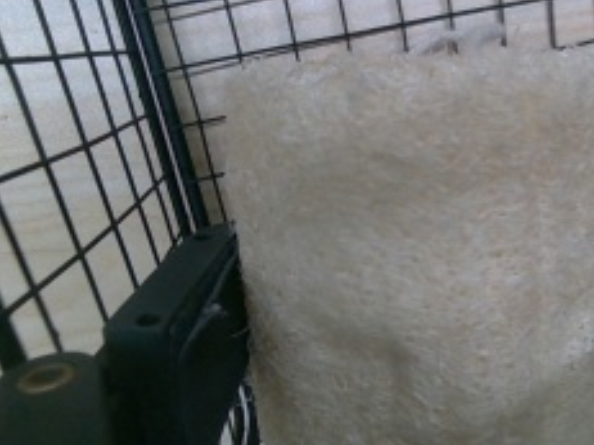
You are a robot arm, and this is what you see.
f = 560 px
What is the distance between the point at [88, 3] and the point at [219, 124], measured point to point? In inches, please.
1.5 in

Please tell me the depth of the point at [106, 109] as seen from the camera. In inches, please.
4.1 in

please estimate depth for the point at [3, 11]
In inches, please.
5.2 in

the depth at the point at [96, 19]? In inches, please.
5.2 in

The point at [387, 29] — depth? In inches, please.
5.2 in

